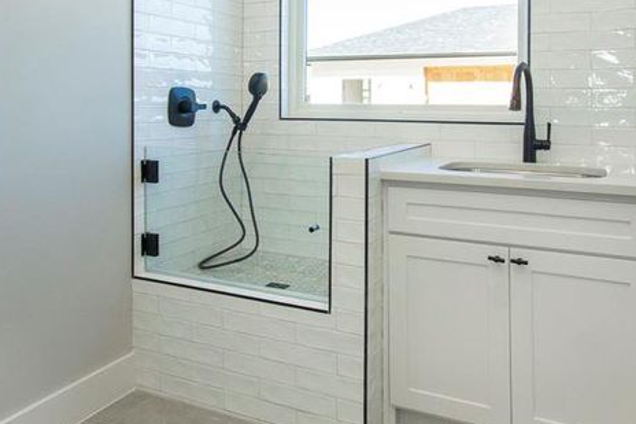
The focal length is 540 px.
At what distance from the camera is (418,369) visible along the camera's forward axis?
1852mm

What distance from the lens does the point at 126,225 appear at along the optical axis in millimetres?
2251

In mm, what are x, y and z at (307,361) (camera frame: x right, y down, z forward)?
(-26, 507, 1923)

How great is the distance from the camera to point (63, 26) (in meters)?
1.90

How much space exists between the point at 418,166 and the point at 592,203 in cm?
65

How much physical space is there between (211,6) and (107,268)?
50.5 inches

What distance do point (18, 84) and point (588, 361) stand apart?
1.96 m

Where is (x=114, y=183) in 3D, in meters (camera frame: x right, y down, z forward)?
(-0.78, -0.12, 2.17)

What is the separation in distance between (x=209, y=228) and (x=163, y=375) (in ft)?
2.13

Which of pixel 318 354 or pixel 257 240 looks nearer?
pixel 318 354

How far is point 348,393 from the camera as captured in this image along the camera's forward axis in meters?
1.85

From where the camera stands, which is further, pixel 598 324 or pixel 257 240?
pixel 257 240

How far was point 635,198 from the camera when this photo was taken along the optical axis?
1451mm

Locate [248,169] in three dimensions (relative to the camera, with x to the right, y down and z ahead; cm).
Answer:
(-34, -22, 275)

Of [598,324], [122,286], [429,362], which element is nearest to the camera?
[598,324]

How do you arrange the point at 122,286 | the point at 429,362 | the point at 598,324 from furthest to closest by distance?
the point at 122,286 → the point at 429,362 → the point at 598,324

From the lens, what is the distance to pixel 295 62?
276cm

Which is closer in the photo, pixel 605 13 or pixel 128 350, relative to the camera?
pixel 605 13

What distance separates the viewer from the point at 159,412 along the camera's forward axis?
2158mm

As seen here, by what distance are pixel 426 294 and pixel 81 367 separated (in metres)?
1.28

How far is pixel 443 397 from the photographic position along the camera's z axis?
181 centimetres

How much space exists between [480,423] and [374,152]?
0.94 m

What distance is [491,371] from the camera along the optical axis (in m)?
1.72
